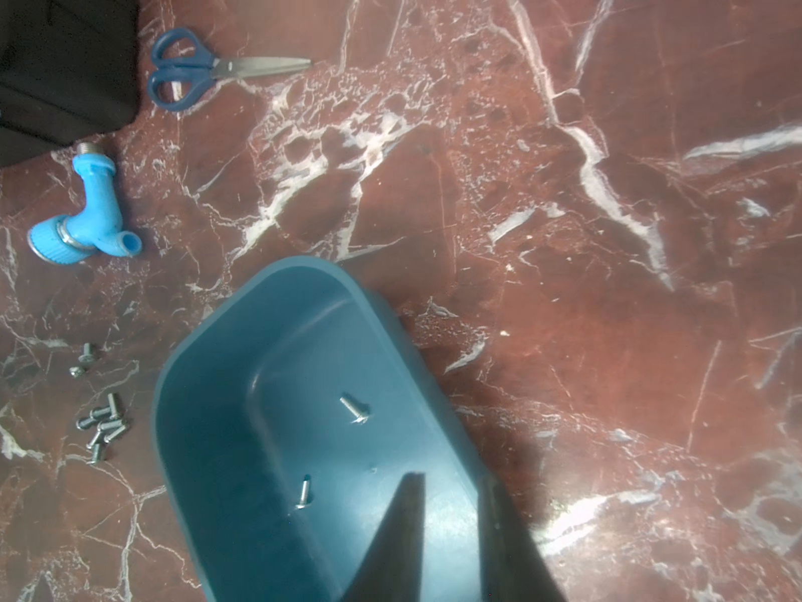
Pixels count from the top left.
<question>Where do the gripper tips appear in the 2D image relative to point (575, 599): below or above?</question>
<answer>Above.</answer>
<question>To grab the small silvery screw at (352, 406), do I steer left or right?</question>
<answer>Left.</answer>
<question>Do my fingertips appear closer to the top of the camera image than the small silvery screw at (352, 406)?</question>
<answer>No.</answer>
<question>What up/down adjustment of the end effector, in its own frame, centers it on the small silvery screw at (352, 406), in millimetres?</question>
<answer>Down by 85 millimetres.</answer>
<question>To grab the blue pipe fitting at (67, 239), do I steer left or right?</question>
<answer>Left.</answer>
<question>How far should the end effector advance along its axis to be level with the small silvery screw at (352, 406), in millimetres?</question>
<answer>120 millimetres.</answer>
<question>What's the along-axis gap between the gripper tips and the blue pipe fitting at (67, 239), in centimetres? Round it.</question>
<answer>22 centimetres.</answer>
